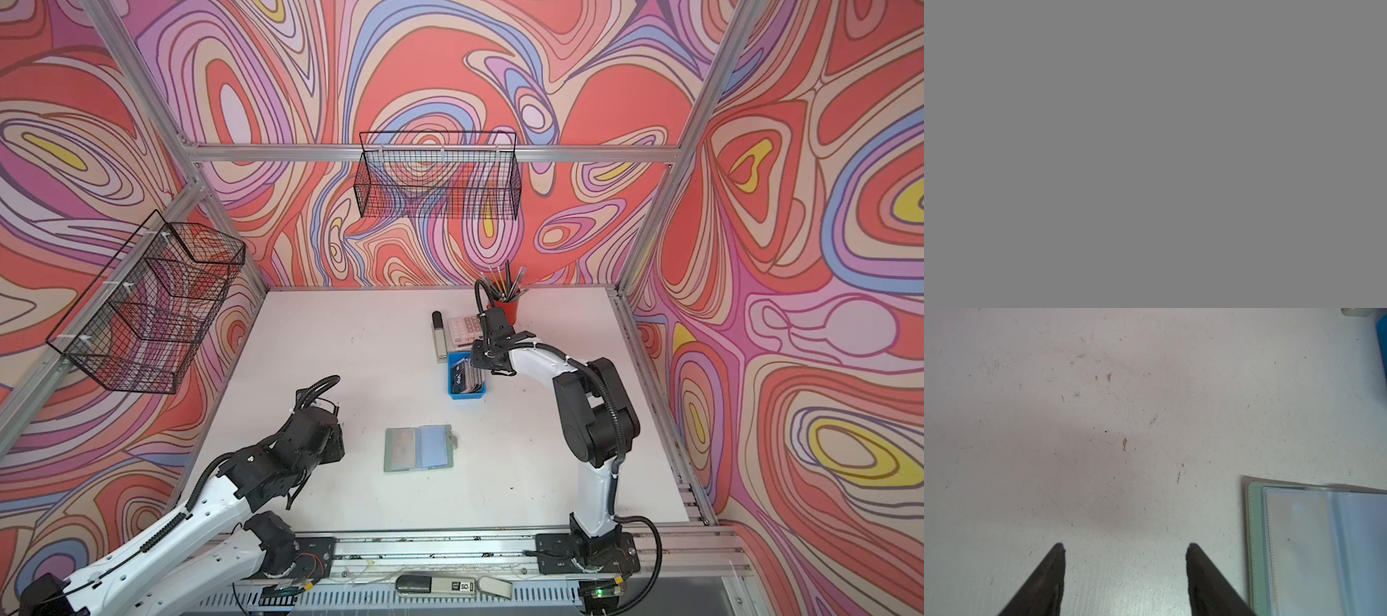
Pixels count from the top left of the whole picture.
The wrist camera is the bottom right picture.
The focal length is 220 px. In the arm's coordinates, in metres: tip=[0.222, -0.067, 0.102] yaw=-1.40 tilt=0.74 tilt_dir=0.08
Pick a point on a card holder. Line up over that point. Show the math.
Card holder: pixel (1334, 556)
Going straight down, the gripper lands at: (1114, 531)
Error right in the image ≈ 0.183 m
Error up in the image ≈ -0.019 m
Image right, in the arm's axes = (cos(yaw), sin(yaw)) = (cos(-1.40), sin(-1.40)) = (0.170, -0.985)
Image up, in the arm's axes = (-sin(yaw), cos(yaw)) = (0.985, 0.170)
Move = error right * image right + error up * image up = 0.183 * (0.170, -0.985) + (-0.019) * (0.985, 0.170) = (0.012, -0.183) m
New position = tip + move = (0.222, -0.067) + (0.012, -0.183) = (0.234, -0.250) m
Distance to move = sqrt(0.012^2 + (-0.183)^2) = 0.183 m
Lined up before moving (within 0.02 m)? 0.183 >= 0.02, so no
